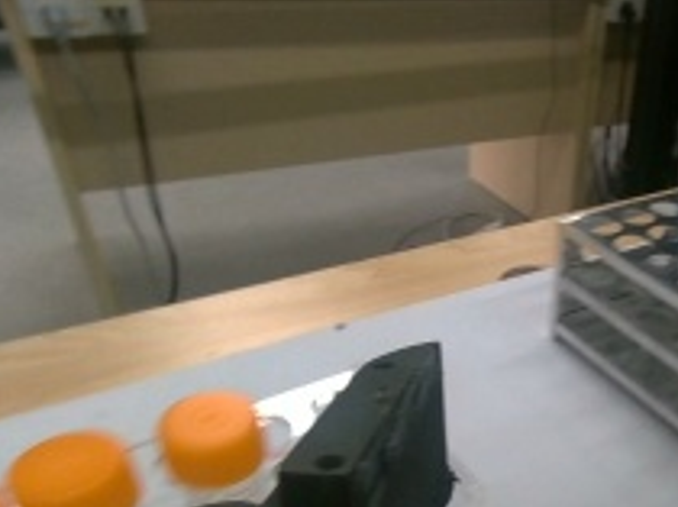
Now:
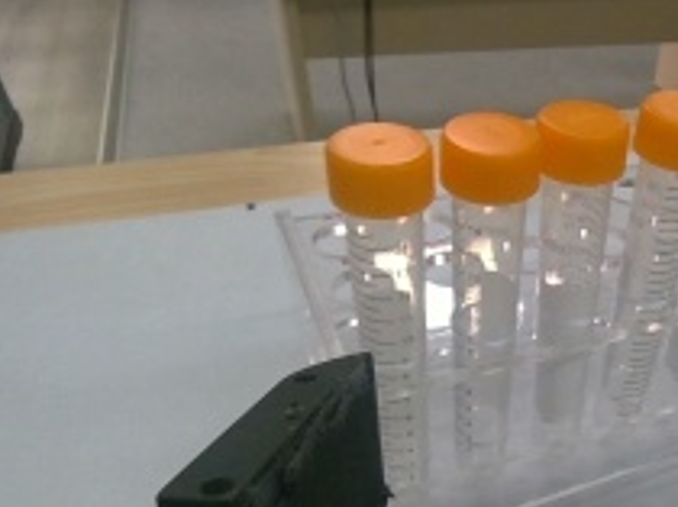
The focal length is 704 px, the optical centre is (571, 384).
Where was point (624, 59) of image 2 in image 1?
[438, 156]
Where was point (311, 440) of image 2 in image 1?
on the gripper
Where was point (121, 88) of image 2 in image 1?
out of view
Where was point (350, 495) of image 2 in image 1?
on the gripper
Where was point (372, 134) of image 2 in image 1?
moved
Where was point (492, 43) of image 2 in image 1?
[287, 160]
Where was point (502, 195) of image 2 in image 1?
out of view
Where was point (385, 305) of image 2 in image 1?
out of view
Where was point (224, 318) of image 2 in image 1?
out of view
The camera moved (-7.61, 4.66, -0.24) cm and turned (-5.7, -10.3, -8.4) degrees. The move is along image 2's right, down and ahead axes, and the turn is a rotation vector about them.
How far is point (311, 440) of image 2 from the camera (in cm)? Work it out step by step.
Same point in image 1: it moves with the camera, so can't triangulate
Estimated depth ≈ 7.3 cm
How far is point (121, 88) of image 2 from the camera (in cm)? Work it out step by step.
Same point in image 1: out of view, so can't triangulate
Estimated depth ≈ 200.7 cm
